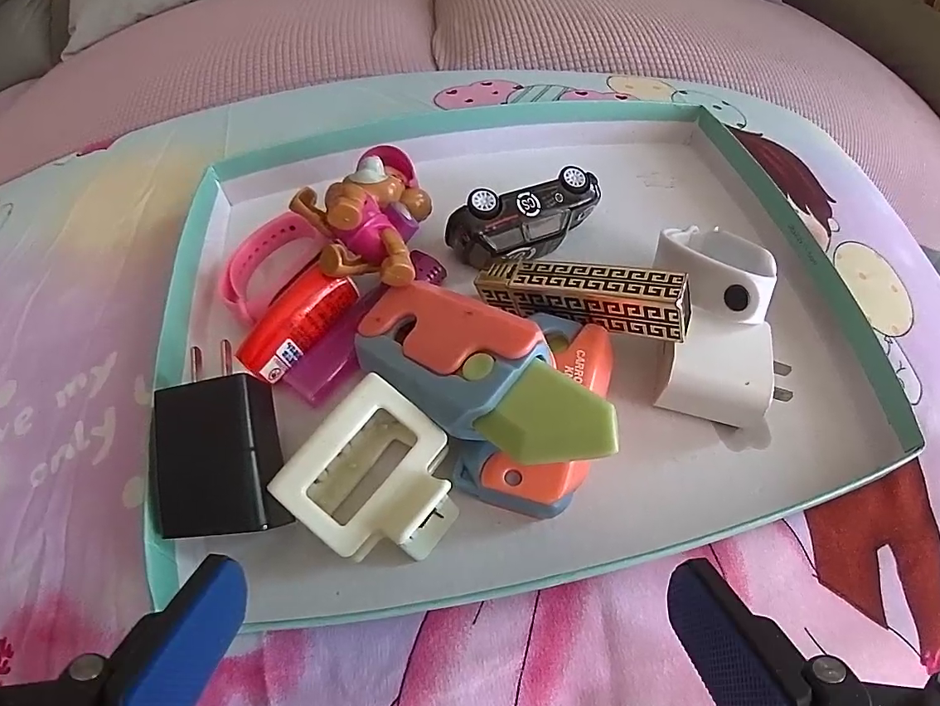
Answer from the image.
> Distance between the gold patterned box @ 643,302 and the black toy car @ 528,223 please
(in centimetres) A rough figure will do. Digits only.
7
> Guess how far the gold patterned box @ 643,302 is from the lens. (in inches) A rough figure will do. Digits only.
6
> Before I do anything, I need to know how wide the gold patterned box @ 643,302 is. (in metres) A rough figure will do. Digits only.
0.02
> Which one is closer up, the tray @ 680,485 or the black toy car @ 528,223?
tray
